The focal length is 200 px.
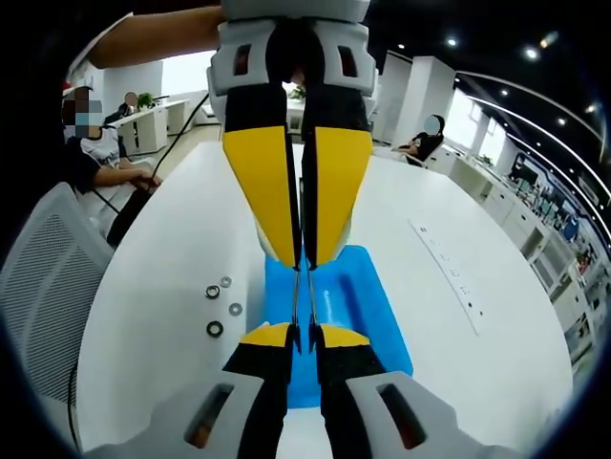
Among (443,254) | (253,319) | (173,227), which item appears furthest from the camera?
(443,254)

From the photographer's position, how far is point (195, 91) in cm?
302.8

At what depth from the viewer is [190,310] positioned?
0.192 m

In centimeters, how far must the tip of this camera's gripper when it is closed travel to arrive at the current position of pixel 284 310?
10.0

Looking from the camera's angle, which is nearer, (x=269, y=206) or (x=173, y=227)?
(x=269, y=206)

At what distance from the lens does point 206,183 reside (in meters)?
0.403

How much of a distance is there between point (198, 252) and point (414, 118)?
4.329 m

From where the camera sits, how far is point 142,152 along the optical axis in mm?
2359

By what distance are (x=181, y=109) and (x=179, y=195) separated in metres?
4.063

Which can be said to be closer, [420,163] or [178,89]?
[420,163]

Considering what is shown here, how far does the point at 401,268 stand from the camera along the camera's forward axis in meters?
0.302

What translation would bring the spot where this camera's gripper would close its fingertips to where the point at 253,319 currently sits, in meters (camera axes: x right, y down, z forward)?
(-0.064, 0.033, 0.078)

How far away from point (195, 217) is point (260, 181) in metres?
0.309

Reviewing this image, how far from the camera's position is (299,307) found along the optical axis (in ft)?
0.732

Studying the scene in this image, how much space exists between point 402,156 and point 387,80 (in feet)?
9.829

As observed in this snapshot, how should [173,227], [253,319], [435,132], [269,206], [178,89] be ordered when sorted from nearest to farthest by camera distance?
[269,206] → [253,319] → [173,227] → [435,132] → [178,89]

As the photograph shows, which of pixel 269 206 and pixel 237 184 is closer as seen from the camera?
pixel 269 206

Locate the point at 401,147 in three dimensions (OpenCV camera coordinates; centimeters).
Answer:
(108.3, -99.3, 200.5)

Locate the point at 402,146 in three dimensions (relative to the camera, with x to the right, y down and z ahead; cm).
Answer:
(110.4, -101.4, 201.6)

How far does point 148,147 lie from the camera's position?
234.1cm

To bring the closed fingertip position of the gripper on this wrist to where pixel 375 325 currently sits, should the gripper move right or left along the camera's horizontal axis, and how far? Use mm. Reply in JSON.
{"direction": "right", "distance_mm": 68}

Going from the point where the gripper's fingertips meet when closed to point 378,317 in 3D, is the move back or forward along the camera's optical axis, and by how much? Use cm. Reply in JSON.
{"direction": "forward", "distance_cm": 6.5}

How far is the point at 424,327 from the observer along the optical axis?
0.220 meters

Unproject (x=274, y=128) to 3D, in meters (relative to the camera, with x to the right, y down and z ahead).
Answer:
(-0.011, -0.035, 0.060)

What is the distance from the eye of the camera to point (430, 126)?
1.707 meters

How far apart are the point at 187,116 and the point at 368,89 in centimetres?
457.3

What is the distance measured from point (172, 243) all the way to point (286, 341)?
0.872 feet
